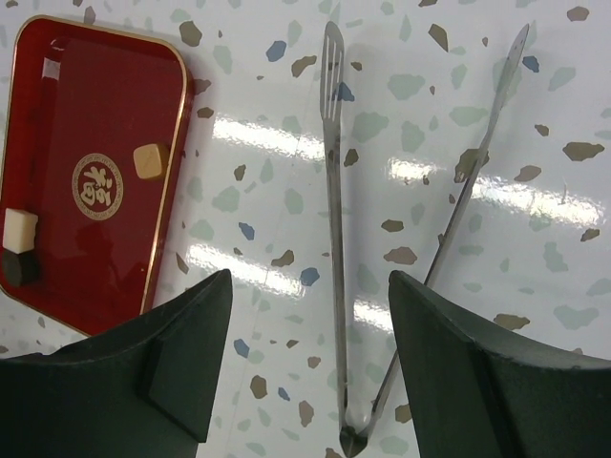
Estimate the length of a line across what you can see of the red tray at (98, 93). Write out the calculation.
True span ≈ 23.9 cm
Edges: (57, 318), (111, 30)
Span in pixels = √((111 - 57)² + (318 - 30)²) = 293 px
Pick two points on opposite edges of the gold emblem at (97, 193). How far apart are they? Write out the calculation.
True span ≈ 5.5 cm
Edges: (97, 154), (97, 219)
Span in pixels = 219 - 154 = 65 px
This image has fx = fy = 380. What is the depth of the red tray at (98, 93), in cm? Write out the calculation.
Depth = focal length · true span / span in pixels = 380 · 23.9 / 293 = 31.0 cm
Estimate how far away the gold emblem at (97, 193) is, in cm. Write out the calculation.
Depth = focal length · true span / span in pixels = 380 · 5.5 / 65 = 32.2 cm
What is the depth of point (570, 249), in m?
0.21
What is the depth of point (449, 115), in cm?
22.7
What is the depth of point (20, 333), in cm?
36.3
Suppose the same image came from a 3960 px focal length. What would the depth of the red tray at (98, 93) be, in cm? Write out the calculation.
Depth = focal length · true span / span in pixels = 3960 · 23.9 / 293 = 323.0 cm
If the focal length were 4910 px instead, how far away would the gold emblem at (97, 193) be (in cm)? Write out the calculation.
Depth = focal length · true span / span in pixels = 4910 · 5.5 / 65 = 415.5 cm
